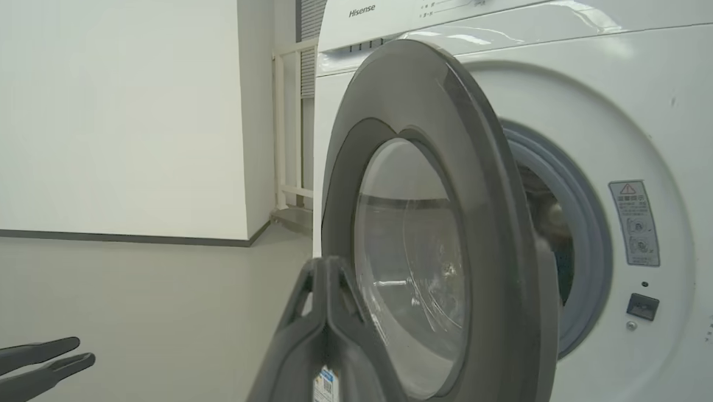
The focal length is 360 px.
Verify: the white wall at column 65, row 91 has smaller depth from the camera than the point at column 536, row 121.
no
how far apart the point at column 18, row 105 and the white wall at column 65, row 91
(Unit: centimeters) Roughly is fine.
roughly 24cm
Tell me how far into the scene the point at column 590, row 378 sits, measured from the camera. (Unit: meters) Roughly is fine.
I'd estimate 0.38m.
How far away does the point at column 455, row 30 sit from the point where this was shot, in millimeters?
419mm.
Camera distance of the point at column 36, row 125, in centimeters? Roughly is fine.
About 150cm from the camera.
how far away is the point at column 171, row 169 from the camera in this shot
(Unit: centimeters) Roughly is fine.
Roughly 157cm from the viewpoint.
